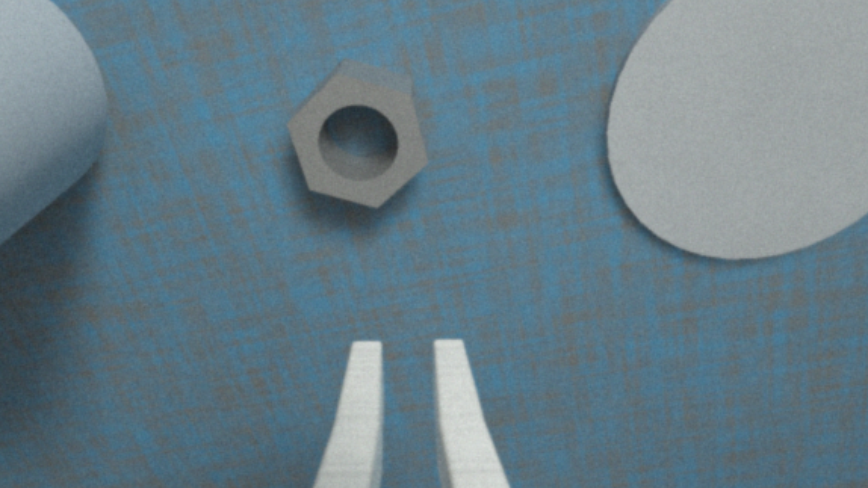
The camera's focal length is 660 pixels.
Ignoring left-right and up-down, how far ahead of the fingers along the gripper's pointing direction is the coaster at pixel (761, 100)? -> 10.4 cm.
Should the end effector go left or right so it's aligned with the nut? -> Left.
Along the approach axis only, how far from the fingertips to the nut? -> 10.0 cm.
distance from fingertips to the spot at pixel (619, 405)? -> 17.7 cm.
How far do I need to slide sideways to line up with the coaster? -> Right: 11.3 cm.
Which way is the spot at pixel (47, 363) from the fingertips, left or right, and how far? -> Left: 14.6 cm.
